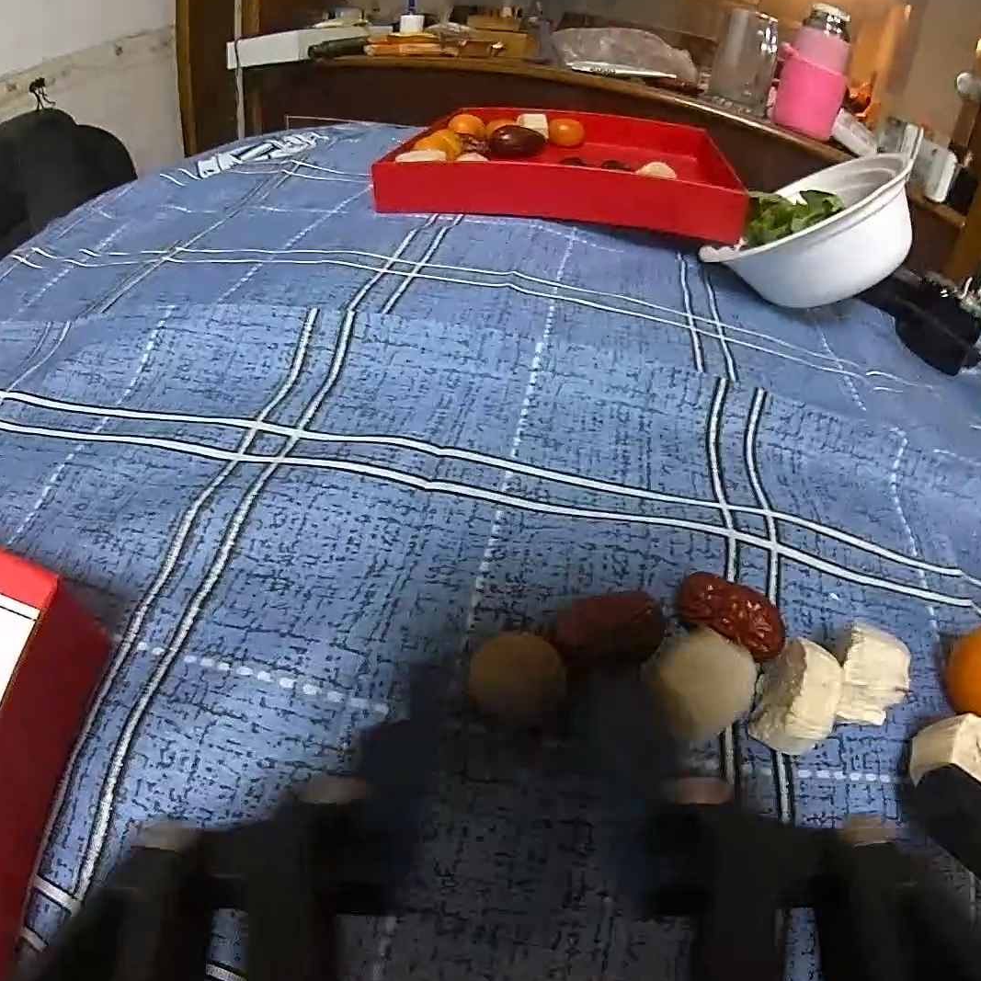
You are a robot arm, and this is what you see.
Is the brown round fruit more than 0.01 m in width? yes
Tell me how far into the scene the brown round fruit sits, measured from the camera. No need to be exact. around 0.11 m
